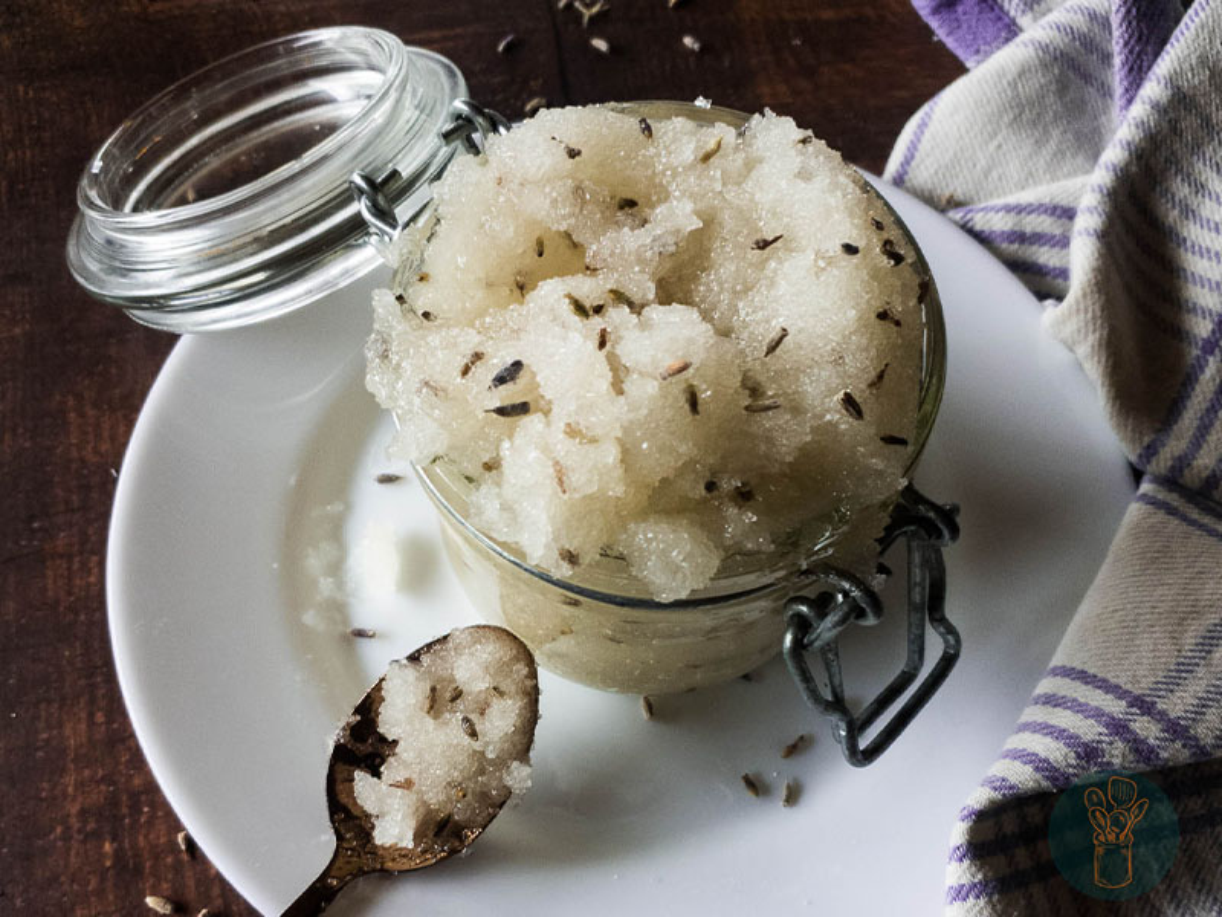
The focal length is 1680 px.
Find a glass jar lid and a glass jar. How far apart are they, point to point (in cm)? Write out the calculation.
Glass jar lid: at (260, 179), depth ≈ 33.1 cm
Glass jar: at (330, 211), depth ≈ 33.3 cm
Offset across the image ≈ 1.5 cm
Depth offset = 33.3 - 33.1 = 0.2 cm
Total distance = √(offset across the image² + depth offset²) = √(1.5² + 0.2²) = 1.5 cm
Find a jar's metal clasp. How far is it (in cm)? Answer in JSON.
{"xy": [868, 610], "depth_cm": 25.1}
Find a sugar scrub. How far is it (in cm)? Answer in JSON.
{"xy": [656, 341], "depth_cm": 23.8}
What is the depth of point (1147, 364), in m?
0.330
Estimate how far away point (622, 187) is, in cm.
26.5
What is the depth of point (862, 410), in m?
0.244
